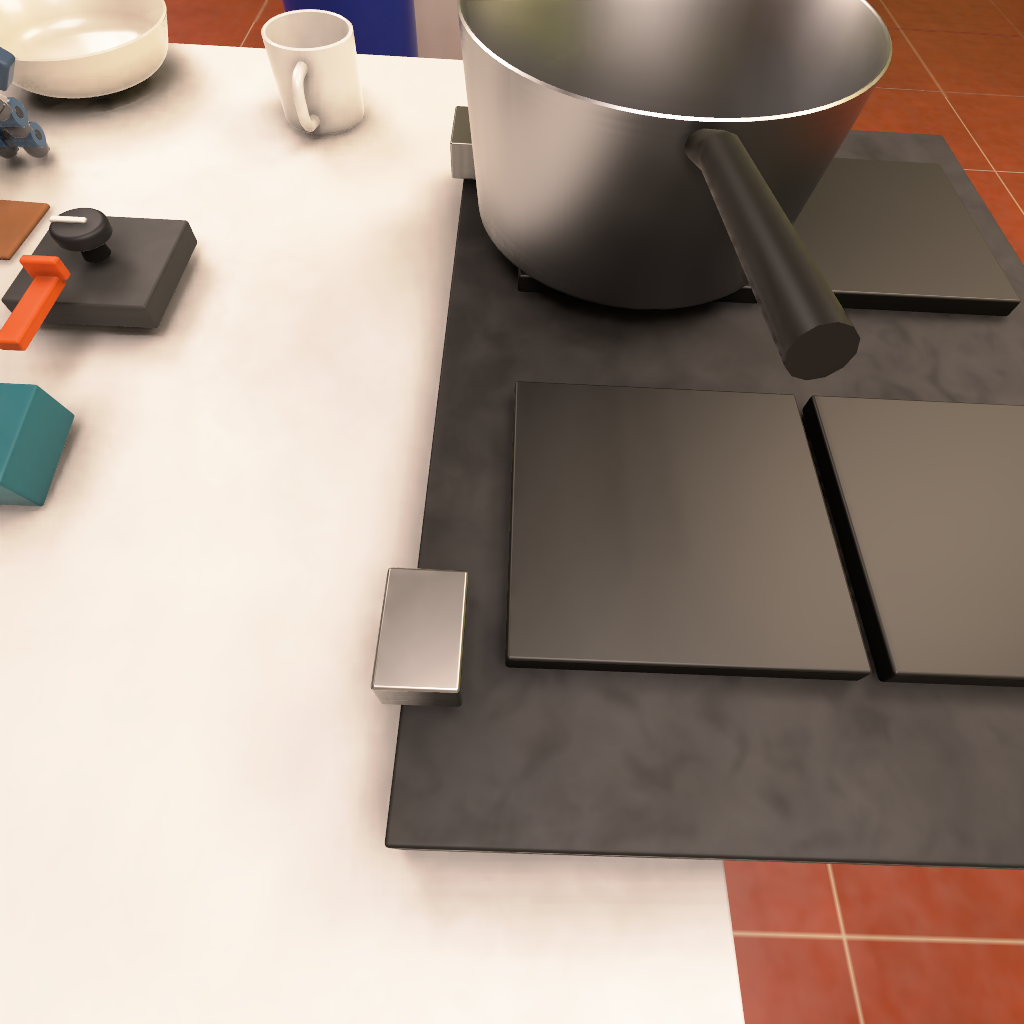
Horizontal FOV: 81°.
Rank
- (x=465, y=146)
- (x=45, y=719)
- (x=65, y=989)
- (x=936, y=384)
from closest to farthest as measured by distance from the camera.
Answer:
(x=65, y=989)
(x=45, y=719)
(x=936, y=384)
(x=465, y=146)

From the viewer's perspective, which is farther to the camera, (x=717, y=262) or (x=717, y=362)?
(x=717, y=362)

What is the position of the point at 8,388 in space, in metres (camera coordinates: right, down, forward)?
(-0.330, -0.081, 0.390)

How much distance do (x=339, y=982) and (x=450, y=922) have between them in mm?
56

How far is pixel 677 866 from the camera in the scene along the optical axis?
1.019 feet

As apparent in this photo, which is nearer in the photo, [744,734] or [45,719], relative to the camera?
[744,734]

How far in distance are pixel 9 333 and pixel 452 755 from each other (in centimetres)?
40.6

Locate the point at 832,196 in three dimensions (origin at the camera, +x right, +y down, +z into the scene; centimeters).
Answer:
(26.6, -26.2, 49.4)

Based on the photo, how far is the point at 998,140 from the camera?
2173 millimetres

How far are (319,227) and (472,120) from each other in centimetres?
24.0

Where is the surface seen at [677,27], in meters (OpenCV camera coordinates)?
(0.130, -0.380, 0.466)

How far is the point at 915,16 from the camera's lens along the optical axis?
2.698 m

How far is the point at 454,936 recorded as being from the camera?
0.292m

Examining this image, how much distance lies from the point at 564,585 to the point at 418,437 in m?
0.193

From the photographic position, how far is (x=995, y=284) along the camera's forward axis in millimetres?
444

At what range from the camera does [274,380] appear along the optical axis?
0.467m

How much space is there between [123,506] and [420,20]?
7.212 feet

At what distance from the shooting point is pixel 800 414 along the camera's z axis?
0.392 meters

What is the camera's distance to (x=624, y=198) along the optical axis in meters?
0.338

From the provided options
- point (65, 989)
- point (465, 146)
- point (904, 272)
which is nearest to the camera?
point (65, 989)

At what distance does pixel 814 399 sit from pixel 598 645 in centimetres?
22.2

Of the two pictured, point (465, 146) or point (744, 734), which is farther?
point (465, 146)

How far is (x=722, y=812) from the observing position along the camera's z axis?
0.270 meters
